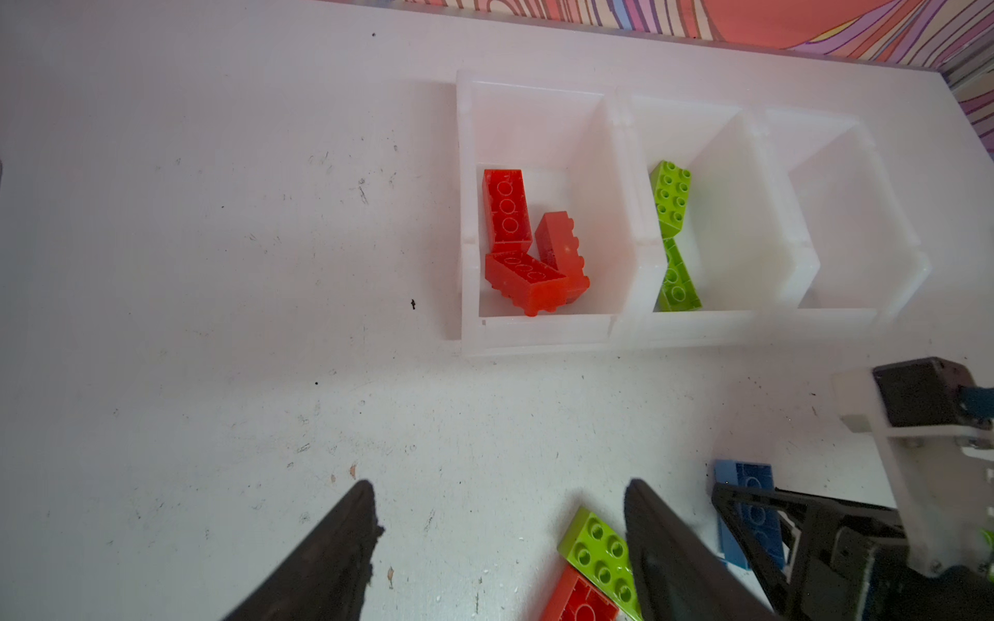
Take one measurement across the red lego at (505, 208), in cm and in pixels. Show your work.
True size ≈ 6.9 cm
Endpoints: (500, 169), (512, 250)
Size in the image = √((512 - 500)² + (250 - 169)²) = 82 px
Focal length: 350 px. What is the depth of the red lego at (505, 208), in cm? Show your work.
Depth = focal length × true size / size in the image = 350 × 6.9 / 82 = 29.5 cm
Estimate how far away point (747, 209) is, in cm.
28.5
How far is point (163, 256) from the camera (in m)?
0.249
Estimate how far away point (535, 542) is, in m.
0.236
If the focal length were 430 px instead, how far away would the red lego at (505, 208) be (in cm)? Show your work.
Depth = focal length × true size / size in the image = 430 × 6.9 / 82 = 36.2 cm
